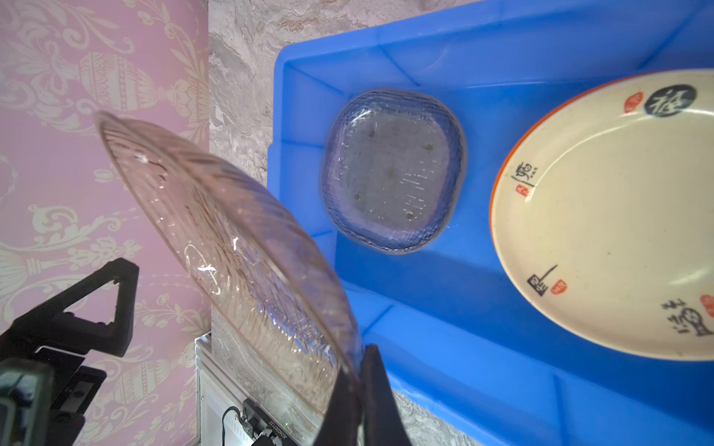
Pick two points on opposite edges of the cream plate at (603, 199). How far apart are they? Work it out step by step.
Real size ≈ 15.1 cm
Opposite edges: (602, 86), (602, 344)
Apparent size = 344 - 86 = 258 px
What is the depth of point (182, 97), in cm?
49.8
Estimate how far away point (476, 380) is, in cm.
19.4
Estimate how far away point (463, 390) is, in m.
0.184
